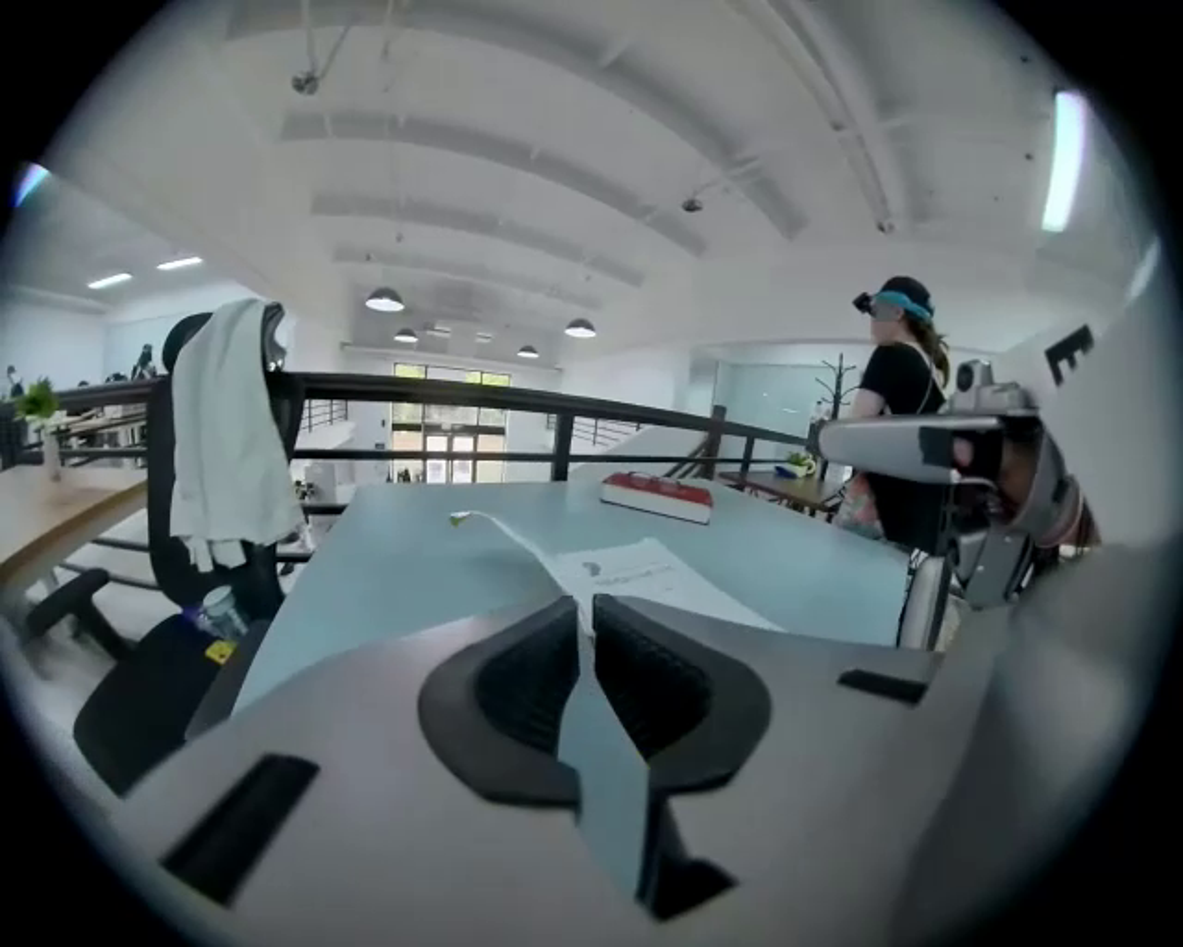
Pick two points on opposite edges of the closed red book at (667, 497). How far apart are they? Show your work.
Real size ≈ 27.3 cm
Endpoints: (603, 483), (713, 507)
Size in the image = √((713 − 603)² + (507 − 483)²) = 113 px
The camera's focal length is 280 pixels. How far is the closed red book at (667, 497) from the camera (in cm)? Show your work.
Distance = focal length × real size / size in the image = 280 × 27.3 / 113 = 67.6 cm
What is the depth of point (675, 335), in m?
4.571
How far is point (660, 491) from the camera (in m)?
0.675
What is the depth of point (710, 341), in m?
4.011
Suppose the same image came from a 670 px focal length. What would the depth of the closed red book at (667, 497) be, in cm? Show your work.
Distance = focal length × real size / size in the image = 670 × 27.3 / 113 = 161.9 cm
